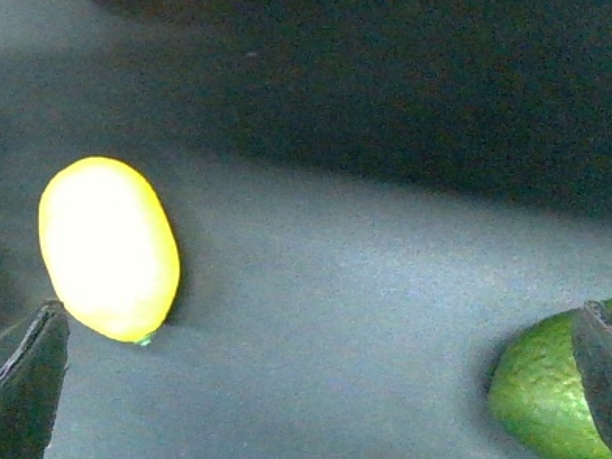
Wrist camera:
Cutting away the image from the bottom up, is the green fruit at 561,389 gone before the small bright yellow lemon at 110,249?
yes
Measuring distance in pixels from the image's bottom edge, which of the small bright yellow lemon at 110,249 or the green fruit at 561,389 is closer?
the green fruit
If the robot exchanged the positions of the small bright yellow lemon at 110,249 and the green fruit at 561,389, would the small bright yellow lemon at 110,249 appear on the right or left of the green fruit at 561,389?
right
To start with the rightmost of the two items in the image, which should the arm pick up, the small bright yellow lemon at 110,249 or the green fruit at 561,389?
the green fruit
